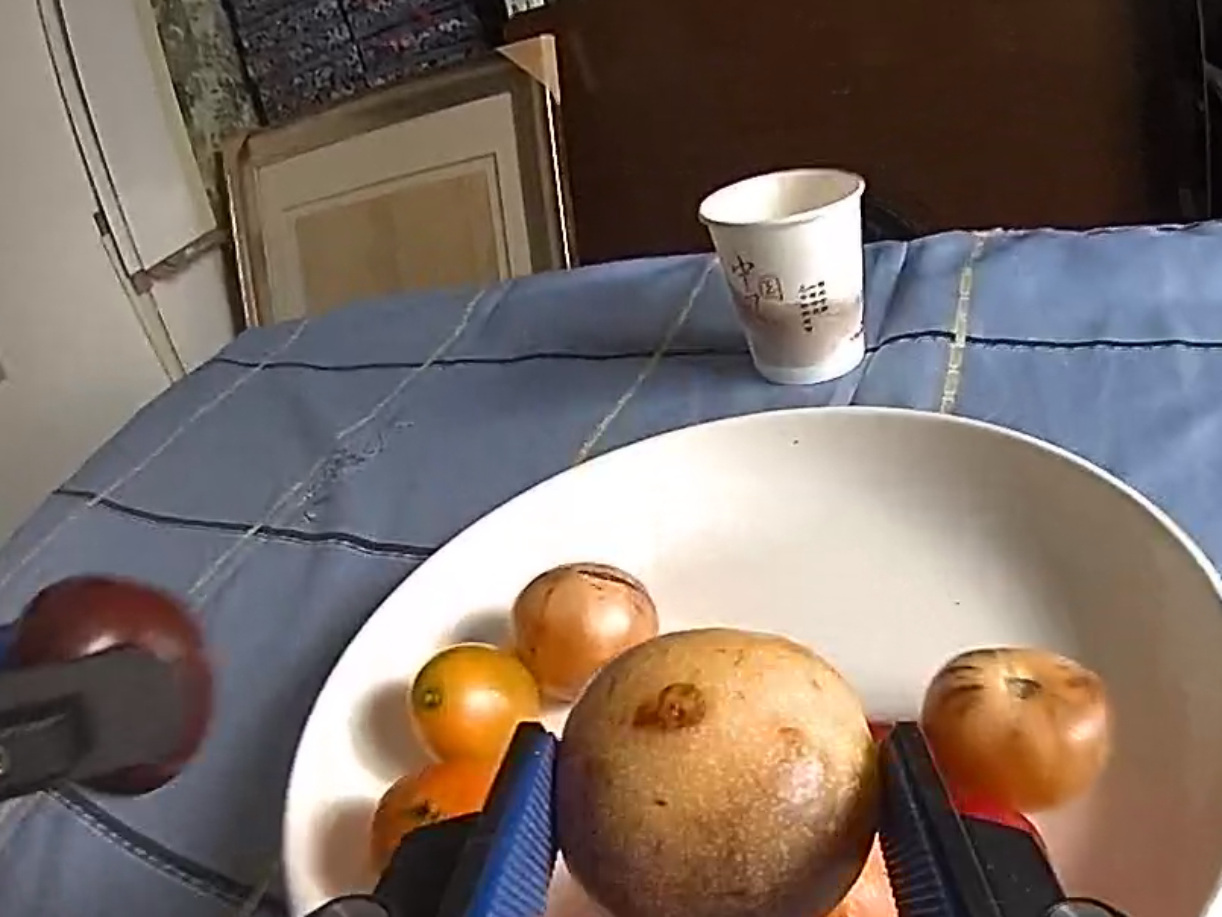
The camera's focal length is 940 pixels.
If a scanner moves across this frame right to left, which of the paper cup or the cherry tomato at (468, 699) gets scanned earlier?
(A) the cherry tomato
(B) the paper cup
B
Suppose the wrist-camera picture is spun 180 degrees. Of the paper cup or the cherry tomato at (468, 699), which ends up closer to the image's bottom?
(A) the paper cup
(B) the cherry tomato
A
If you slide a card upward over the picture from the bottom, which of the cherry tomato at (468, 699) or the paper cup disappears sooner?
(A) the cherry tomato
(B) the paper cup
A
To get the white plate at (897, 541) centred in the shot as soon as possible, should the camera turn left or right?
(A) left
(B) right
B
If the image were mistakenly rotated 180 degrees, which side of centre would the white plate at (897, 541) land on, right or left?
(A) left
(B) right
A
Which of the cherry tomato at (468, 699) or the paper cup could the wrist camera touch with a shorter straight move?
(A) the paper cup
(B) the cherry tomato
B
